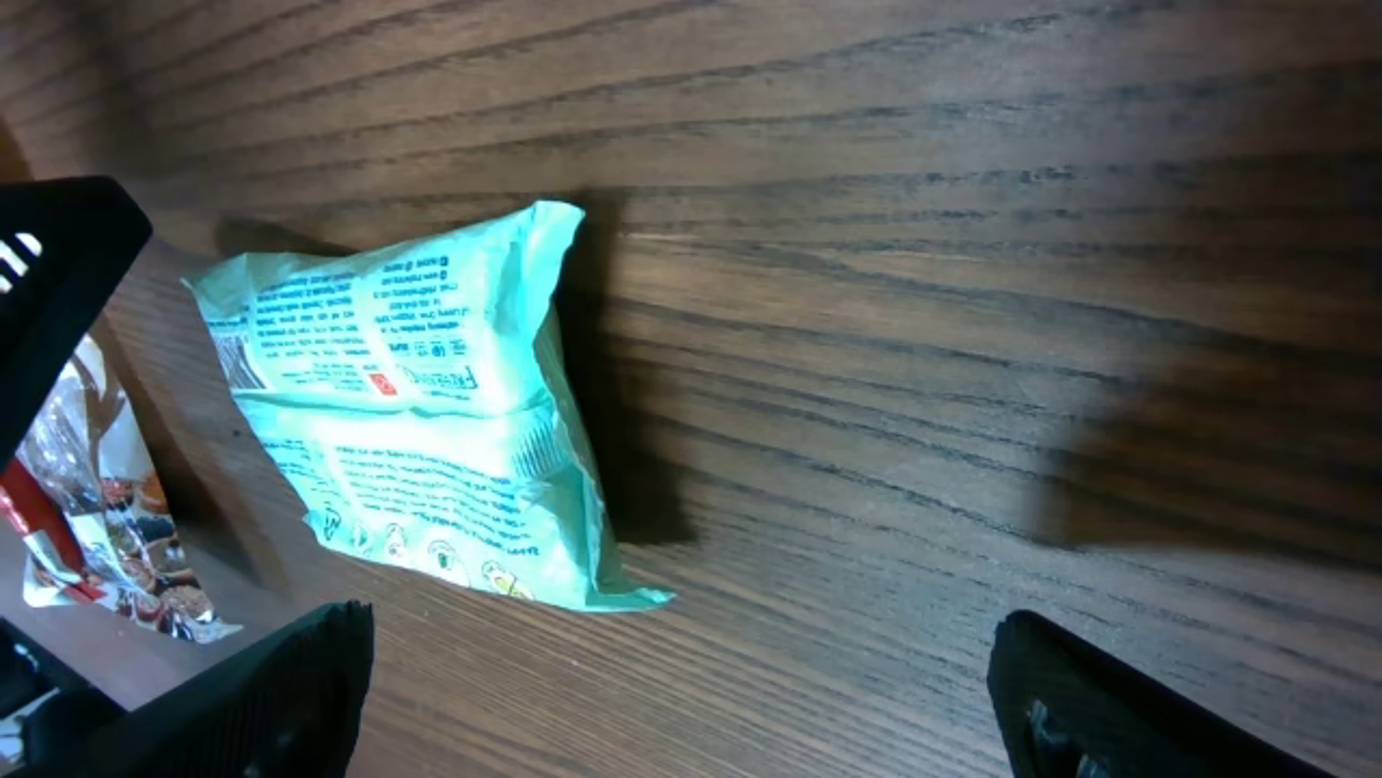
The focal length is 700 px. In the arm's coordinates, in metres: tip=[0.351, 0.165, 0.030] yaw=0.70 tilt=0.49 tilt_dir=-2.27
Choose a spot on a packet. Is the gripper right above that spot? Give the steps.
Packet: at (83, 504)
Spot straight below the gripper: (786, 490)
Error right in the image ≈ -0.257 m
Error up in the image ≈ -0.087 m
Image right, in the arm's axes = (cos(yaw), sin(yaw)) = (cos(0.70), sin(0.70)) = (0.765, 0.644)
Image up, in the arm's axes = (-sin(yaw), cos(yaw)) = (-0.644, 0.765)
Move = error right × image right + error up × image up = -0.257 × (0.765, 0.644) + (-0.087) × (-0.644, 0.765) = (-0.141, -0.232) m
Goal = tip + move = (0.351, 0.165) + (-0.141, -0.232) = (0.210, -0.067) m
Distance to move = √((-0.141)² + (-0.232)²) = 0.271 m
Lined up (within 0.02 m)? 0.271 ≥ 0.02, so no
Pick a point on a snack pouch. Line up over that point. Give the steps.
Snack pouch: at (391, 349)
Spot straight below the gripper: (786, 490)
Error right in the image ≈ -0.069 m
Error up in the image ≈ 0.021 m
Image right, in the arm's axes = (cos(yaw), sin(yaw)) = (cos(0.70), sin(0.70)) = (0.765, 0.644)
Image up, in the arm's axes = (-sin(yaw), cos(yaw)) = (-0.644, 0.765)
Move = error right × image right + error up × image up = -0.069 × (0.765, 0.644) + 0.021 × (-0.644, 0.765) = (-0.066, -0.028) m
Goal = tip + move = (0.351, 0.165) + (-0.066, -0.028) = (0.285, 0.137) m
Distance to move = √((-0.066)² + (-0.028)²) = 0.072 m
Lined up before moving (within 0.02 m)? 0.072 ≥ 0.02, so no
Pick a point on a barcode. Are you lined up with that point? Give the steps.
Barcode: at (242, 377)
Spot straight below the gripper: (786, 490)
Error right in the image ≈ -0.130 m
Error up in the image ≈ -0.003 m
Image right, in the arm's axes = (cos(yaw), sin(yaw)) = (cos(0.70), sin(0.70)) = (0.765, 0.644)
Image up, in the arm's axes = (-sin(yaw), cos(yaw)) = (-0.644, 0.765)
Move = error right × image right + error up × image up = -0.130 × (0.765, 0.644) + (-0.003) × (-0.644, 0.765) = (-0.098, -0.086) m
Goal = tip + move = (0.351, 0.165) + (-0.098, -0.086) = (0.253, 0.079) m
Distance to move = √((-0.098)² + (-0.086)²) = 0.130 m
Lined up (within 0.02 m)? 0.130 ≥ 0.02, so no
